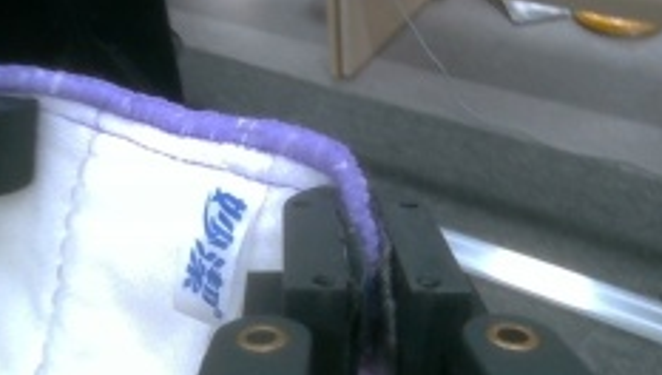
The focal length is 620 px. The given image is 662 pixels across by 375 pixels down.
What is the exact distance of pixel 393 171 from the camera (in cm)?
150.7

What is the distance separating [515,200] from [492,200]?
50 millimetres

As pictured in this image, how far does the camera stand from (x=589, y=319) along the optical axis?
1.191 m

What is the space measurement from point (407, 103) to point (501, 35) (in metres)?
0.468

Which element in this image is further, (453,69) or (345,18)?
(453,69)

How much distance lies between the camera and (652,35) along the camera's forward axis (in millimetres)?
1924

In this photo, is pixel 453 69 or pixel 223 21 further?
pixel 223 21

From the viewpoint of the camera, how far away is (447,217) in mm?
1394

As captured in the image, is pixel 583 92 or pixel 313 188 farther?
pixel 583 92

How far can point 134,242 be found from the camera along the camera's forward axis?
0.131 metres

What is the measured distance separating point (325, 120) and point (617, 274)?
0.790 m

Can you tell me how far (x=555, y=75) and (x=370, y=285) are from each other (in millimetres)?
1827

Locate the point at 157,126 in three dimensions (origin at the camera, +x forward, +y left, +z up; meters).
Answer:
(0.126, 0.036, 0.013)

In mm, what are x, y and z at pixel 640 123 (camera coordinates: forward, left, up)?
(1610, -779, 161)

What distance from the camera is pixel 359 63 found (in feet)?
5.964

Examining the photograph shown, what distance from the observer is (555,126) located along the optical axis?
5.291 ft

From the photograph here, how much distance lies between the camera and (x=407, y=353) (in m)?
0.075

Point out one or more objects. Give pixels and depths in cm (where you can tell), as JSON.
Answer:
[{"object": "small blue label", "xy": [208, 254], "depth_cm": 11.9}, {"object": "cloth", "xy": [103, 325]}]
